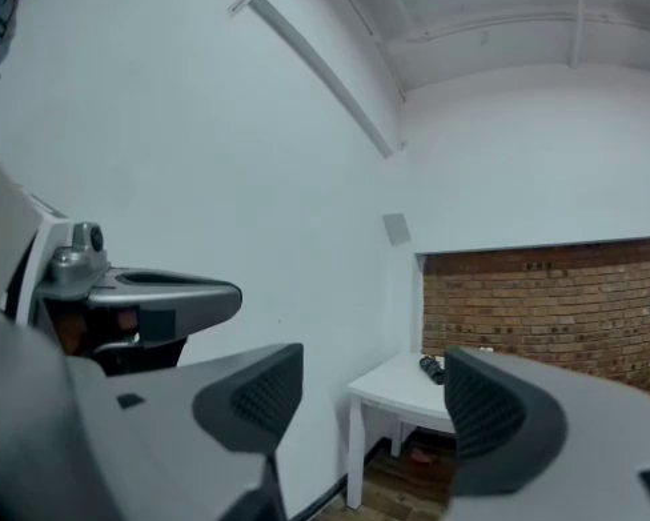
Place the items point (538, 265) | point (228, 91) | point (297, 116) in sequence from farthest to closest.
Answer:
point (538, 265), point (297, 116), point (228, 91)

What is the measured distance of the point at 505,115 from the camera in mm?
910

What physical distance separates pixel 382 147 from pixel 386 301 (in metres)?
1.084

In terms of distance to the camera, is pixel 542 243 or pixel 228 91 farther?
pixel 542 243

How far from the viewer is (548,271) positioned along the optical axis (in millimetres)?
776

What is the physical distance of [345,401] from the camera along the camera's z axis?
873 millimetres

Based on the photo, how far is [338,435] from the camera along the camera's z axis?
80.4cm

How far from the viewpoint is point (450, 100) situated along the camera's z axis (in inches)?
48.47

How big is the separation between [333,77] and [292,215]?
0.791m

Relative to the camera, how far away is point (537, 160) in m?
0.759

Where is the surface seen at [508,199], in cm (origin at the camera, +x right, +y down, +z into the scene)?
(112.6, -38.3, 89.2)

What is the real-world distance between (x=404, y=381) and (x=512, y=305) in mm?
884

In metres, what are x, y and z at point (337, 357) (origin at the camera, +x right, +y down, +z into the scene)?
(0.044, 0.433, 0.857)

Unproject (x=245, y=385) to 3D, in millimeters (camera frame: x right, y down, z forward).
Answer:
(-27, 40, 61)

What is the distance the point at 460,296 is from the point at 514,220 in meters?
0.620

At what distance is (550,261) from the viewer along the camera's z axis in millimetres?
769

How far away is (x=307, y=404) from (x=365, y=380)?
0.257 meters

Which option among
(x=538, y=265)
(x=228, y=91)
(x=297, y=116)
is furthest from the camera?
(x=538, y=265)

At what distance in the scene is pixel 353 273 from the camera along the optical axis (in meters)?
0.987

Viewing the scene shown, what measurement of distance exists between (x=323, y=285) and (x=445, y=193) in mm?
1071

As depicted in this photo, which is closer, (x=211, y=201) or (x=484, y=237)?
(x=211, y=201)

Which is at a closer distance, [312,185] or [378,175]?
[312,185]

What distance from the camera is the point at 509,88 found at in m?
0.875
